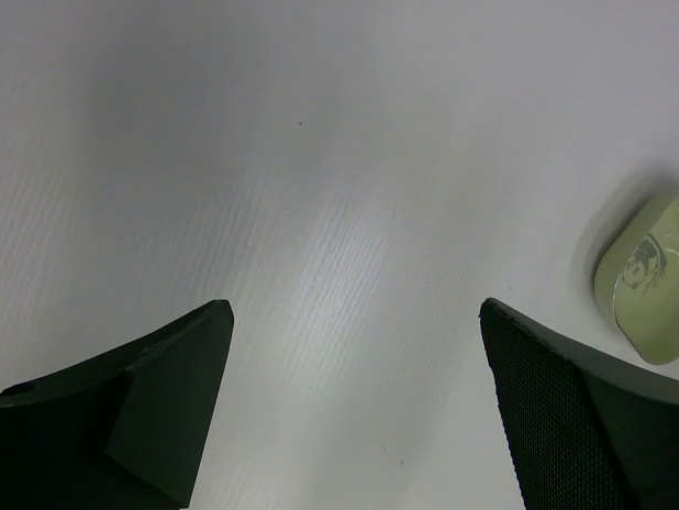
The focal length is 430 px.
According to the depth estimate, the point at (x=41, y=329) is 9.2 inches from the camera.
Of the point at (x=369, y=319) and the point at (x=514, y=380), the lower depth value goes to the point at (x=514, y=380).
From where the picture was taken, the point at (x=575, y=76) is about 12.2 inches away.
